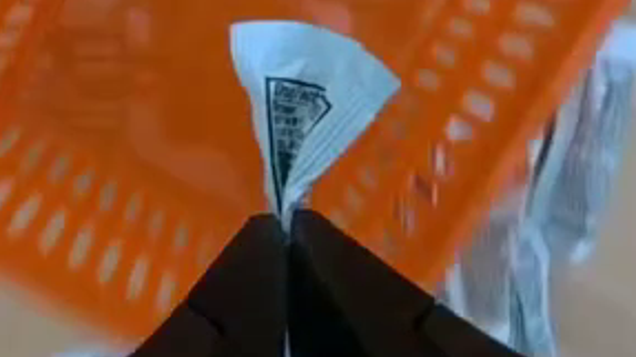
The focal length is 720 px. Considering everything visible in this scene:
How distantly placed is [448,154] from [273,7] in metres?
0.057

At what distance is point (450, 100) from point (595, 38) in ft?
0.116

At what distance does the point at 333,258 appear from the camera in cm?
8.9

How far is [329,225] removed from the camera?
10.2 cm

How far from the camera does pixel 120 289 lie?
145 millimetres

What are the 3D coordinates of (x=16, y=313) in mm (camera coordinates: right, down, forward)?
(-83, 38, 192)

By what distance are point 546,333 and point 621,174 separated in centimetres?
4.7

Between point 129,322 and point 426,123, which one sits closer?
point 129,322

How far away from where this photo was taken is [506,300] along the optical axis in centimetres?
20.4

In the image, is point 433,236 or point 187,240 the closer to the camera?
point 433,236

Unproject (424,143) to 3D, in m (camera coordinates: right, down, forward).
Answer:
(0.023, -0.008, 0.165)

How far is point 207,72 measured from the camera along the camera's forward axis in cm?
17.8

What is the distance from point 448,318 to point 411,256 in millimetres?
75

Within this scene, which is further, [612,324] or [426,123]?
[612,324]

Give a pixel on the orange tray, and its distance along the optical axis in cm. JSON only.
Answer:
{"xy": [160, 3], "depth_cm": 17.2}

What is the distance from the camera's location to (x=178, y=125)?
18.0 cm

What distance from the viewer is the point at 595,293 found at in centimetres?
21.1

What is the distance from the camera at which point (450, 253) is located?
141mm

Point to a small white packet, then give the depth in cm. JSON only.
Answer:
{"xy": [306, 114], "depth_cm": 11.9}
